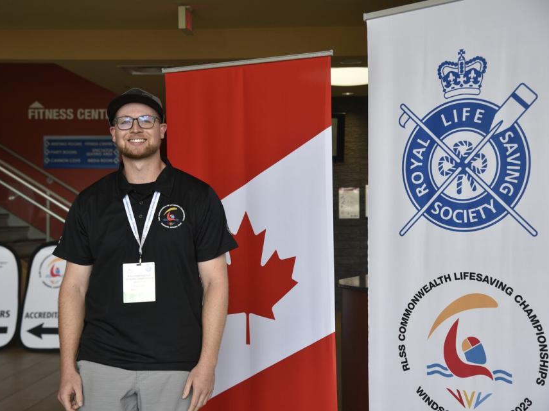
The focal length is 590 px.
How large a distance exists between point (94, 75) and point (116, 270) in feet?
18.7

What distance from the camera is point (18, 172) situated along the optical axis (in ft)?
27.0

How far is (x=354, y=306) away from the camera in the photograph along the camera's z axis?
337 centimetres

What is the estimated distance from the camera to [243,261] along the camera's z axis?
2.77 meters

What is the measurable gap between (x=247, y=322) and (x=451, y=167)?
1165 millimetres

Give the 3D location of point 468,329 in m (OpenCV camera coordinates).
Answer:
(0.77, 0.49, 2.34)

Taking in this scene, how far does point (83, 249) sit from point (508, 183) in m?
1.58

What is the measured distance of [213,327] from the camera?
192 centimetres

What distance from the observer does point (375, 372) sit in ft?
8.18

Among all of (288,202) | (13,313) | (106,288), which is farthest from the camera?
(13,313)

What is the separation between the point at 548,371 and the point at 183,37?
200 inches

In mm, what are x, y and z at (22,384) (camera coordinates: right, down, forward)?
(-2009, 1427, 4671)

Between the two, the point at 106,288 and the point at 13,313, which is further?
the point at 13,313

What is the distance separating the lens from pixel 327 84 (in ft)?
8.55

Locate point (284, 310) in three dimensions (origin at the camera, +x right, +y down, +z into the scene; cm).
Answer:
(5, 48, 268)

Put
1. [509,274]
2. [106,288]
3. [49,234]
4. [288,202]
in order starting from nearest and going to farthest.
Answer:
1. [106,288]
2. [509,274]
3. [288,202]
4. [49,234]

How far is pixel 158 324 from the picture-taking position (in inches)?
73.9

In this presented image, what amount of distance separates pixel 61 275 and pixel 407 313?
14.4 feet

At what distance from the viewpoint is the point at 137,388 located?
1.85 meters

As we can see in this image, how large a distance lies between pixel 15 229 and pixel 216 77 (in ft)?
18.2

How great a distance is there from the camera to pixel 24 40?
6.19 m

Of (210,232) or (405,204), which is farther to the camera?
(405,204)

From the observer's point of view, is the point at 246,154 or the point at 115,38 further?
the point at 115,38
